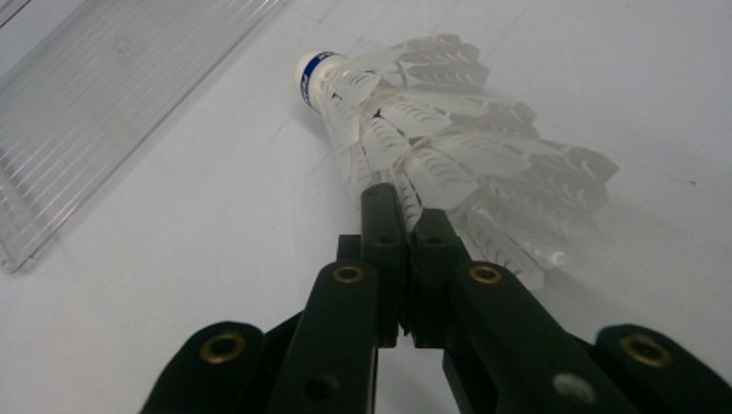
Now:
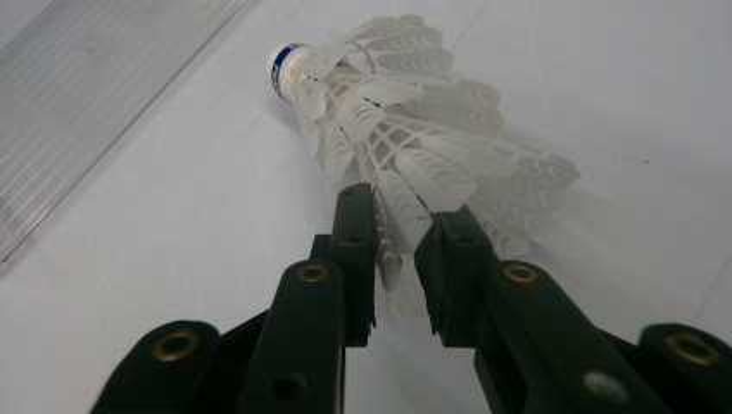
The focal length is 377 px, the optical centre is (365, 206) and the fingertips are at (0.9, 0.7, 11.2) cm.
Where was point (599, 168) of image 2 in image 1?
[641, 187]
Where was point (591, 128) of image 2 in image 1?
[631, 144]
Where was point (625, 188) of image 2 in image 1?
[669, 209]
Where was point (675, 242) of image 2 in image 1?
[724, 269]
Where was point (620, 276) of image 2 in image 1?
[662, 302]
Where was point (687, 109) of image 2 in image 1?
out of view
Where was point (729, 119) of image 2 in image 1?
out of view
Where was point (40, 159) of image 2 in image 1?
[68, 157]
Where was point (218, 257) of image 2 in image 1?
[241, 263]
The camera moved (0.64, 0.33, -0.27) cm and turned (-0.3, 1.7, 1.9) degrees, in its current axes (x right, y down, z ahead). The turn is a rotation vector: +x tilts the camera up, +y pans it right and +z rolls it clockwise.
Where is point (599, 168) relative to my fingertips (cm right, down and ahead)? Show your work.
Match in image 1: (641, 187)
Lens distortion: small
Corrected for the turn = (641, 187) rotated by (0.3, -1.7, -1.9) degrees = (623, 177)
Parallax in x = 623 - 599 = 24 px
Pixels from centre = 623 - 365 = 258 px
Depth = (focal length * move right - pixels from centre * move ahead) / parallax = (377 * 0.64 - 258 * (-0.27)) / 24 = (241.28 - (-69.66)) / 24 = 310.94 / 24 = 13.0 cm
Right of the camera = (x - centre x) * depth / focal length = (599 - 365) * 13.0 / 377 = 8.1 cm
Down from the camera = (y - centre y) * depth / focal length = (168 - 206) * 13.0 / 377 = -1.3 cm
Offset = (right, down, depth) - fingertips = (8.1, -1.3, 13.0) - (0.9, 0.7, 11.2) = (7.2, -2.0, 1.8) cm
Would the fingertips close on that exact spot? no
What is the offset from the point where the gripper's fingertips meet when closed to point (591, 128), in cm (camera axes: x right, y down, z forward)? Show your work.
Match in image 1: (631, 144)
Lens distortion: small
Corrected for the turn = (631, 144) rotated by (0.3, -1.7, -1.9) degrees = (613, 135)
Parallax in x = 613 - 591 = 22 px
Pixels from centre = 613 - 365 = 248 px
Depth = (focal length * move right - pixels from centre * move ahead) / parallax = (377 * 0.64 - 248 * (-0.27)) / 22 = (241.28 - (-66.96)) / 22 = 308.24 / 22 = 14.0 cm
Right of the camera = (x - centre x) * depth / focal length = (591 - 365) * 14.0 / 377 = 8.4 cm
Down from the camera = (y - centre y) * depth / focal length = (128 - 206) * 14.0 / 377 = -2.9 cm
Offset = (right, down, depth) - fingertips = (8.4, -2.9, 14.0) - (0.9, 0.7, 11.2) = (7.5, -3.6, 2.8) cm
Would the fingertips close on that exact spot? no
